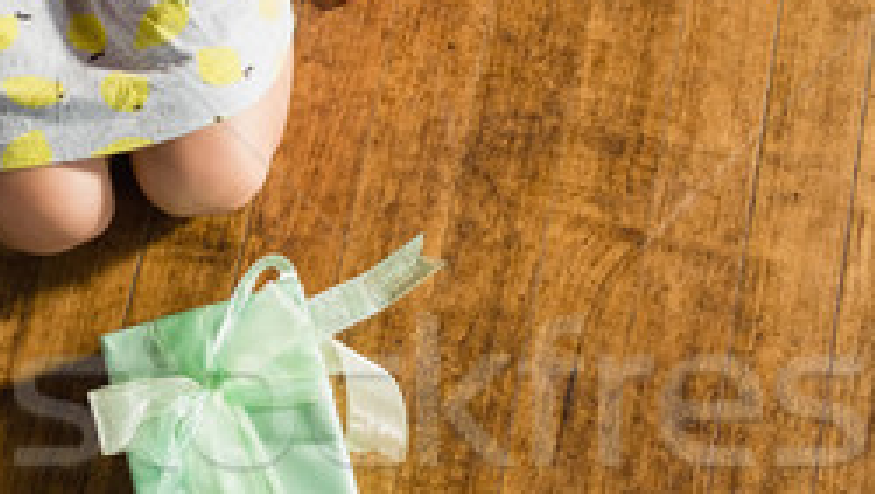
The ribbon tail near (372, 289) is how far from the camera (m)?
About 1.003 m

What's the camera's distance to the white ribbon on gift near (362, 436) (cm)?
About 99.7 cm

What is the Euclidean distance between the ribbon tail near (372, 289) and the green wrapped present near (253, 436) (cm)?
About 9.5 cm

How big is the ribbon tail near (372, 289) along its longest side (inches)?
About 2.7 in

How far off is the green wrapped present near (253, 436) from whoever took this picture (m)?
About 0.977 m

